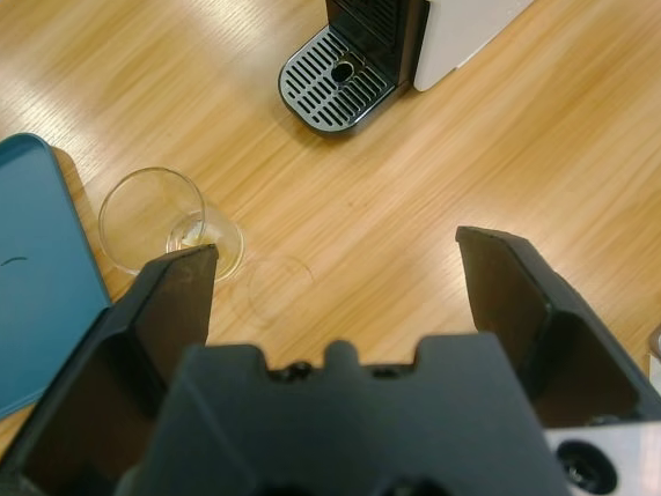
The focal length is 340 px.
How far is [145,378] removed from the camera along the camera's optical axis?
0.078m

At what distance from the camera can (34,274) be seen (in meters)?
0.305

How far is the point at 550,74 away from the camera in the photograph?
0.301 meters

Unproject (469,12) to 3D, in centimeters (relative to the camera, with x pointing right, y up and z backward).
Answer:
(9.7, 16.5, -24.8)

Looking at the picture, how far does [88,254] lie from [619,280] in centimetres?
43.7

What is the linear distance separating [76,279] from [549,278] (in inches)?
13.78

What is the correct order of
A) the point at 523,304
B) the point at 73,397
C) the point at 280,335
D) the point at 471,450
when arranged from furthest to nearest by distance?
the point at 280,335 > the point at 523,304 > the point at 73,397 > the point at 471,450

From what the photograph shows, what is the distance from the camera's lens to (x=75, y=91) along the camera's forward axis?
338 mm

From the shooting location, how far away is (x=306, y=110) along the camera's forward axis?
289mm

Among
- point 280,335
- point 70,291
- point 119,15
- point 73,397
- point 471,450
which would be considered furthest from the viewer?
point 119,15

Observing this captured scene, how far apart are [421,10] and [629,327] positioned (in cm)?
27.5

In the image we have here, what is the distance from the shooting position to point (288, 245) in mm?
292

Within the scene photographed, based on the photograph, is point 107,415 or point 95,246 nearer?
point 107,415

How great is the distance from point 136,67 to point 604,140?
0.423m

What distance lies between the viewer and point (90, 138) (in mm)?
327

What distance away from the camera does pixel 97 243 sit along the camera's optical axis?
0.307 metres

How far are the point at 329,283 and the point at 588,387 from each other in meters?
0.223

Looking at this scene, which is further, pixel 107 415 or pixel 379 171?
pixel 379 171

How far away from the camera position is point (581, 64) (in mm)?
301

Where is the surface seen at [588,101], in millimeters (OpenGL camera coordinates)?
(220, 125, -294)

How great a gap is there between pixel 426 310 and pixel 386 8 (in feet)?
0.700

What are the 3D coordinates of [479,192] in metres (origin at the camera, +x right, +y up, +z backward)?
(0.124, 0.046, -0.287)
